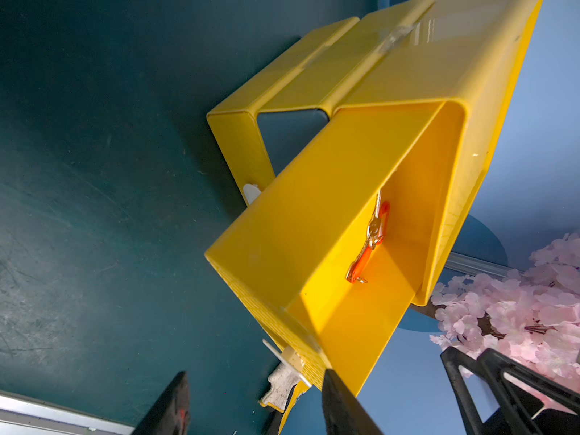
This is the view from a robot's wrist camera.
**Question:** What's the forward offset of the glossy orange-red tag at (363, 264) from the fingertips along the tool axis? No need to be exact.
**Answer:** about 17 cm

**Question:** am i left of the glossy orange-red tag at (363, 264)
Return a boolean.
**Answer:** true

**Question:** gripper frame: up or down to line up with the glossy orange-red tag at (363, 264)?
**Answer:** down

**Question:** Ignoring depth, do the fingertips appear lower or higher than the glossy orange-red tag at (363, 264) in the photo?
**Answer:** lower

